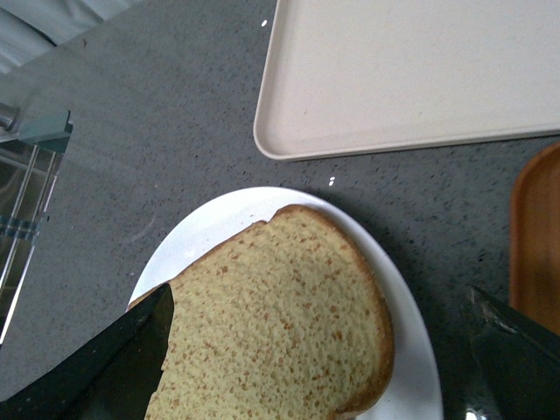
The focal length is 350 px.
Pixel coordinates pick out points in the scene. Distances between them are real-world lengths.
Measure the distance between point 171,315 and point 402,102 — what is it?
0.579 feet

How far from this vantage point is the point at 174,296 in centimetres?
21.0

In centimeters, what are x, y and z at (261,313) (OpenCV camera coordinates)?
(-1.0, 5.1, 17.6)

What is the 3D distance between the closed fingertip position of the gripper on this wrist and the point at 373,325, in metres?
0.068

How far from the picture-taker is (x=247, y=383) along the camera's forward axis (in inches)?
6.57

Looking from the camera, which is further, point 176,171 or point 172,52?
point 172,52

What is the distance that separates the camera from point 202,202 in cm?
28.8

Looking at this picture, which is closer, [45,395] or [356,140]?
[45,395]

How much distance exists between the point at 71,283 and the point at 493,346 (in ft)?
1.357

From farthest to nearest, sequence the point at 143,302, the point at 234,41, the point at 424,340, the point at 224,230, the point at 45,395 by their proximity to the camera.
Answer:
1. the point at 234,41
2. the point at 224,230
3. the point at 424,340
4. the point at 143,302
5. the point at 45,395

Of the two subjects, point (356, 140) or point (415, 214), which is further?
point (356, 140)

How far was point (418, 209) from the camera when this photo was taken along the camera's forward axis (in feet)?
0.610

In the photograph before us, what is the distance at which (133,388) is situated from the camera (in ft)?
0.260

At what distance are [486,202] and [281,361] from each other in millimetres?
125

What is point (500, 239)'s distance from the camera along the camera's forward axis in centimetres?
16.0

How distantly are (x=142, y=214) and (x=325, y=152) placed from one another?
202 millimetres

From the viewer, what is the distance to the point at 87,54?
53.4cm

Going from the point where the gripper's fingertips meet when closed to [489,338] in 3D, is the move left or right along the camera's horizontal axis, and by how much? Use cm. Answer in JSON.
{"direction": "right", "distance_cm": 4.5}

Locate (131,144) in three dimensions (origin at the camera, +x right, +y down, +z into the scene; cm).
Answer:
(-16.5, -7.6, 38.3)

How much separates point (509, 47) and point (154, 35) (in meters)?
0.389

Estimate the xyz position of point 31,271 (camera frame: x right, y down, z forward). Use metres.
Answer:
(-0.330, 0.077, 0.456)

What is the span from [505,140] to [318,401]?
0.151m

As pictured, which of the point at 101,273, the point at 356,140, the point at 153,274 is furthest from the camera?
the point at 101,273

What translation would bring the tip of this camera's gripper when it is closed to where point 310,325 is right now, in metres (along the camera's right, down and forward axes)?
(0.006, 0.030, 0.062)

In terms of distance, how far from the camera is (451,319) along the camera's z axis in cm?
16.3

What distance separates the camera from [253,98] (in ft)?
0.938

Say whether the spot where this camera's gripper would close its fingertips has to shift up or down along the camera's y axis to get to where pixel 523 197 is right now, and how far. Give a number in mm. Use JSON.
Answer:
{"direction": "up", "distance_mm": 30}
